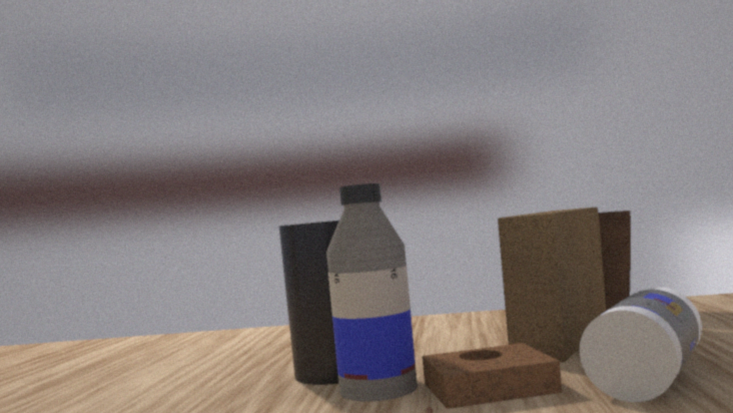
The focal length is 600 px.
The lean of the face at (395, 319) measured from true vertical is 0 degrees.
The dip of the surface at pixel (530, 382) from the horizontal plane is 90 degrees.
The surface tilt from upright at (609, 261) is 5 degrees.
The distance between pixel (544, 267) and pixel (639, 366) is 12.5 centimetres.
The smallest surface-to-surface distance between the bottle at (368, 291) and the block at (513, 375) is 0.5 centimetres.
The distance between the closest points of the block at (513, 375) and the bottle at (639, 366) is 1.6 centimetres.
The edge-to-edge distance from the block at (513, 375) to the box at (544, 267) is 2.7 centimetres.
